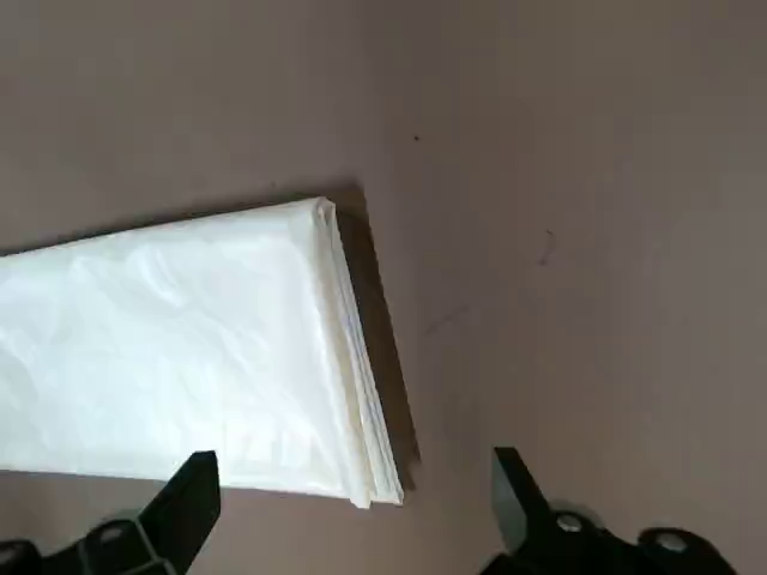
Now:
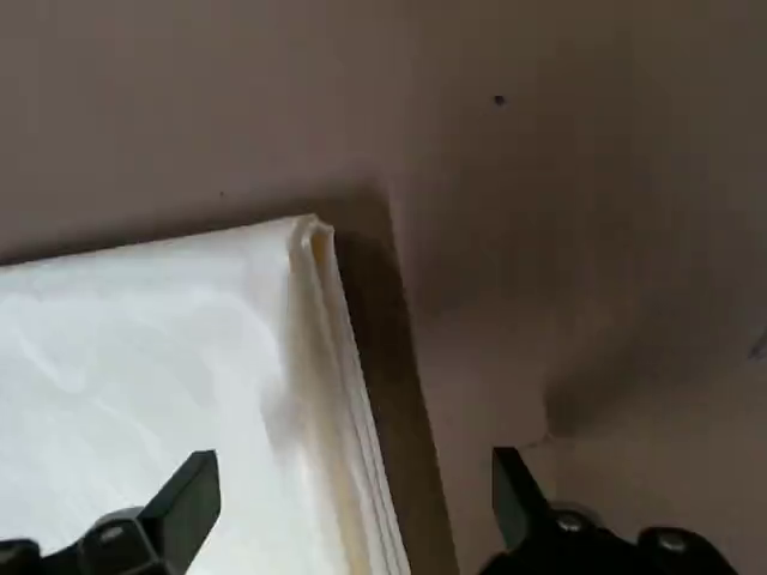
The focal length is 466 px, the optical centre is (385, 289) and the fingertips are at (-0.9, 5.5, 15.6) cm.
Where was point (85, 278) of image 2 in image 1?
[195, 233]
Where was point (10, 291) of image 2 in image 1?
[146, 241]
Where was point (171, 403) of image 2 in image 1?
[243, 310]
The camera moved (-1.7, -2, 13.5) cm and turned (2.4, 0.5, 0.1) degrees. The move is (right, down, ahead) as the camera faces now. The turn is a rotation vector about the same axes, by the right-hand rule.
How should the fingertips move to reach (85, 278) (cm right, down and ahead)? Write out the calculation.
In image 1: (195, 233)
Lens distortion: small
Without the rotation = (195, 233) rotated by (-2.4, -0.5, -0.1) degrees = (191, 253)
Shift in x = 191 - 85 = 106 px
Pixels from centre = 191 - 385 = -194 px
Depth = (focal length · move right - pixels from centre · move ahead) / shift = (466 · (-1.7) - (-194) · 13.5) / 106 = (-792.2 - (-2619)) / 106 = 1826.8 / 106 = 17.2 cm
Right of the camera = (x - centre x) · depth / focal length = (85 - 385) · 17.2 / 466 = -11.1 cm
Down from the camera = (y - centre y) · depth / focal length = (278 - 289) · 17.2 / 466 = -0.4 cm
From the fingertips = (right, down, depth) - fingertips = (-11.1, -0.4, 17.2) - (-0.9, 5.5, 15.6) = (-10.2, -5.9, 1.6) cm
Would the fingertips close on that exact spot? no
